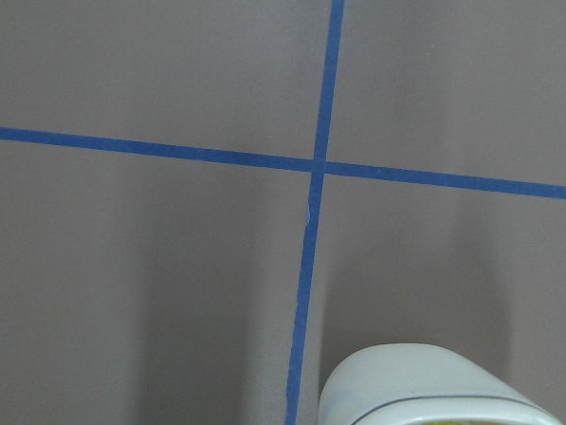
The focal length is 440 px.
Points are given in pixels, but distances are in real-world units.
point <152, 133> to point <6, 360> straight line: 0.22 metres
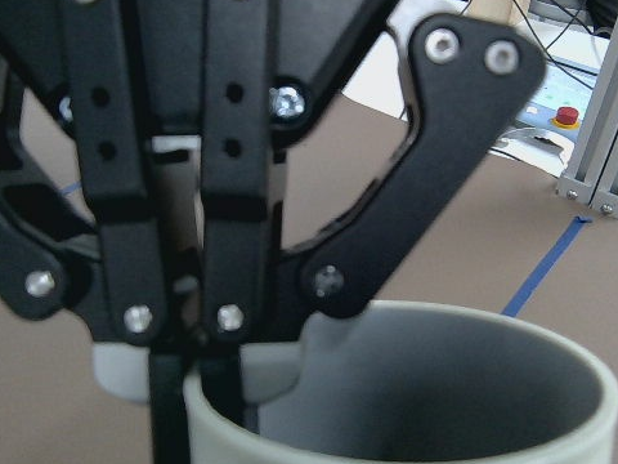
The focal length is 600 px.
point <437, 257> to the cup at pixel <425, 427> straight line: 0.36 metres
